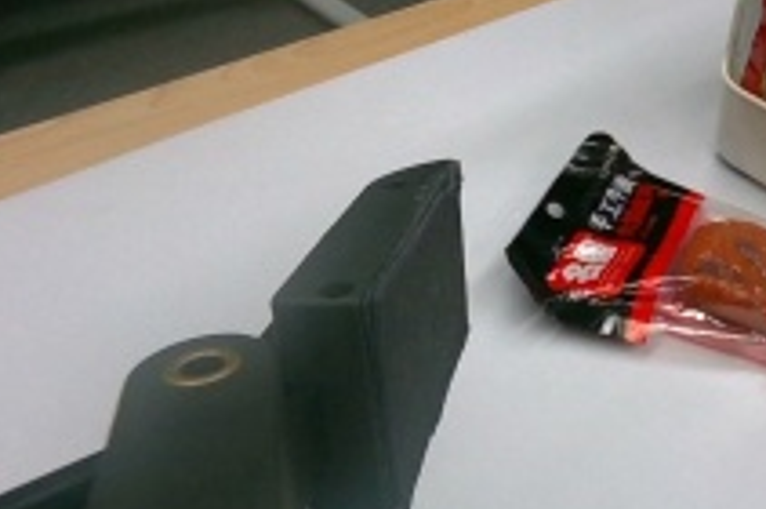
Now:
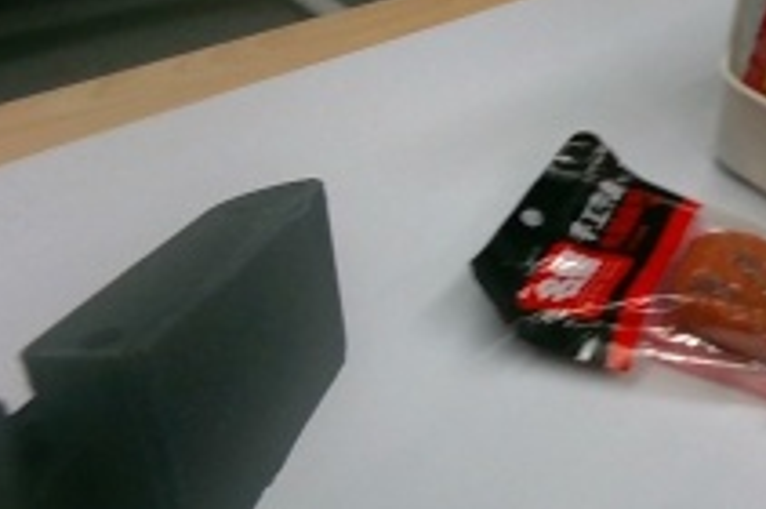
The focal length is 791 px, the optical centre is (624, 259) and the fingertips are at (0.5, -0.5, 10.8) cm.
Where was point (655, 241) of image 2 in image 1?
[664, 230]
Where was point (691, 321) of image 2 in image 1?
[698, 299]
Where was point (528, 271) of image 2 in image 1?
[554, 257]
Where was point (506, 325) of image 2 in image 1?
[537, 304]
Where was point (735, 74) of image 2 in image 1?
[733, 78]
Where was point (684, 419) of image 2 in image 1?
[694, 384]
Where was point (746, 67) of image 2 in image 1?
[743, 71]
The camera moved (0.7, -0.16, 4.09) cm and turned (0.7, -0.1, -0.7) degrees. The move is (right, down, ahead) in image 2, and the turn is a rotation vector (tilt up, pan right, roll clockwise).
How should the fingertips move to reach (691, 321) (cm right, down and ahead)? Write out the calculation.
In image 1: (698, 299)
Lens distortion: small, but there's too little parallax to triangulate reliably
Depth by eye ~ 28.0 cm
Right of the camera = (x - centre x) * depth / focal length = (691 - 624) * 28.0 / 791 = 2.4 cm
Down from the camera = (y - centre y) * depth / focal length = (321 - 259) * 28.0 / 791 = 2.2 cm
From the fingertips = (right, down, depth) - fingertips = (2.4, 2.2, 28.0) - (0.5, -0.5, 10.8) = (1.9, 2.7, 17.2) cm
Would the fingertips close on that exact spot? no
